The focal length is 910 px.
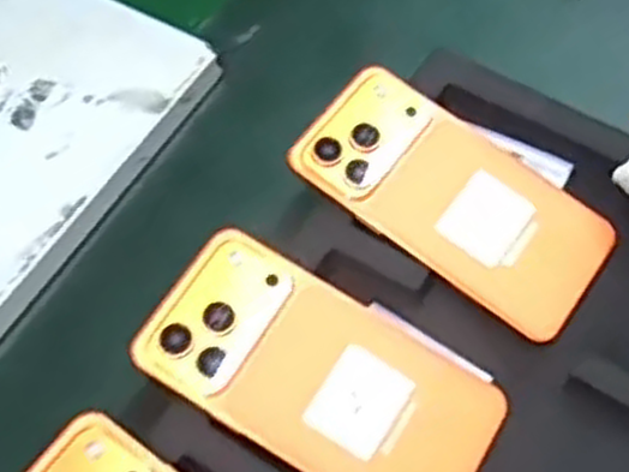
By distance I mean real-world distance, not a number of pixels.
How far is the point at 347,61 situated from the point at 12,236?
21.1 centimetres

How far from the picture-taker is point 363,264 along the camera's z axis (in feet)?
1.515

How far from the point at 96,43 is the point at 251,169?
12.5 centimetres

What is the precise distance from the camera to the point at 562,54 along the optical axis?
0.551 m

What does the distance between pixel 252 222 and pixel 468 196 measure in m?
0.126

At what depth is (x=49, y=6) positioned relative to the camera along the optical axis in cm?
58.9

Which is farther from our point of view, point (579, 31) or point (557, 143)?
point (579, 31)

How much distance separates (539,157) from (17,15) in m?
0.334

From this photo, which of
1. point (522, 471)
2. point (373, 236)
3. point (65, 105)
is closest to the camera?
point (522, 471)

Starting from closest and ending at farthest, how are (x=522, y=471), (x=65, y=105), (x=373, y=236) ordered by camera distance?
(x=522, y=471) < (x=373, y=236) < (x=65, y=105)

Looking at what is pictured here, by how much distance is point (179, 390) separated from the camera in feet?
1.430

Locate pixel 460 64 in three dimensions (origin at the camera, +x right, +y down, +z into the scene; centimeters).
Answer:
(8.2, -9.7, 50.5)

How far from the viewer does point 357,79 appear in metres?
0.494

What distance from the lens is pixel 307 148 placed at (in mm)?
477

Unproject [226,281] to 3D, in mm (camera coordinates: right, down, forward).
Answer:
(-40, 21, 450)

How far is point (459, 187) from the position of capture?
46.7 cm

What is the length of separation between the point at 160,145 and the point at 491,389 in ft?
0.762

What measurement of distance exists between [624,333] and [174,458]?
215mm

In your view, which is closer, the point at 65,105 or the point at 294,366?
the point at 294,366

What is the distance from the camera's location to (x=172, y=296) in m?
0.449

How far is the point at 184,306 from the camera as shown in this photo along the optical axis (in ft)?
1.464

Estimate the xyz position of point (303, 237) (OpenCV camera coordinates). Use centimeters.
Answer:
(-0.5, 0.0, 47.2)

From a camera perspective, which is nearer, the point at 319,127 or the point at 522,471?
the point at 522,471
